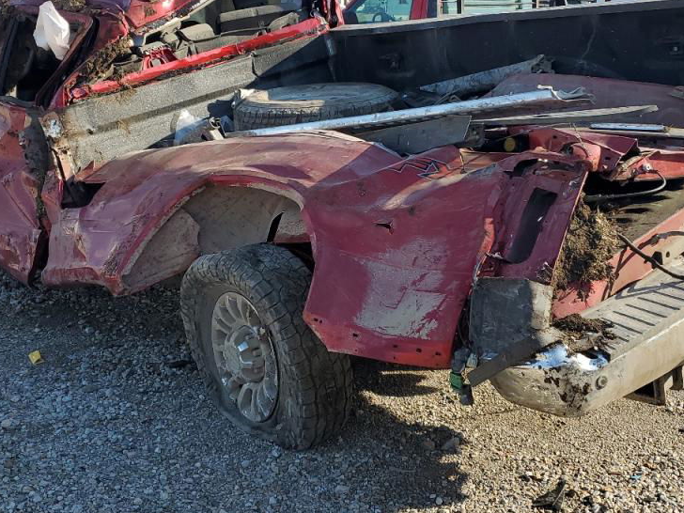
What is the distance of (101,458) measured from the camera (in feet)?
11.3

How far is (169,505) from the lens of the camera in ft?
10.2

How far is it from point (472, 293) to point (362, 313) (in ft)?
1.39

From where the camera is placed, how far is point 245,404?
141 inches

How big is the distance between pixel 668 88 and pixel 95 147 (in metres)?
2.82

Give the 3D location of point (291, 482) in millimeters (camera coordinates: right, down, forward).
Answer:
(-185, 825, 3217)

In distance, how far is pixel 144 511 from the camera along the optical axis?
3084 millimetres

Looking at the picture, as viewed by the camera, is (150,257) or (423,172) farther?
(150,257)

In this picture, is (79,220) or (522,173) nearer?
(522,173)

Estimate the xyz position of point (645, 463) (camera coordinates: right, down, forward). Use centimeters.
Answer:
(112, 77, 328)

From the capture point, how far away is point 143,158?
3899 millimetres

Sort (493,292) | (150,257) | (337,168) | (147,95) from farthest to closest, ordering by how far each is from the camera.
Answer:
(147,95), (150,257), (337,168), (493,292)

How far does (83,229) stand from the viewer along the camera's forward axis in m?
3.98

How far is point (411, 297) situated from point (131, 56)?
2415 millimetres

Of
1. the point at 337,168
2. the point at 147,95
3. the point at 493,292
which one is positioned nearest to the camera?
the point at 493,292

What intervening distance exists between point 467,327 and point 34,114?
269 cm

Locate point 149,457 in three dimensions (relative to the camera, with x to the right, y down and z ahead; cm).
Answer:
(-76, 79, 344)

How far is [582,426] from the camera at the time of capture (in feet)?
11.8

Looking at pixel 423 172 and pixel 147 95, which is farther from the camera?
pixel 147 95

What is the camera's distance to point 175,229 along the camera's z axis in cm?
374

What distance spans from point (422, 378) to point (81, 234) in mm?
1711

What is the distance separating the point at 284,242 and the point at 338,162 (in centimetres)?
55

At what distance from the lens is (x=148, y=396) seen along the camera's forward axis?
3.96m
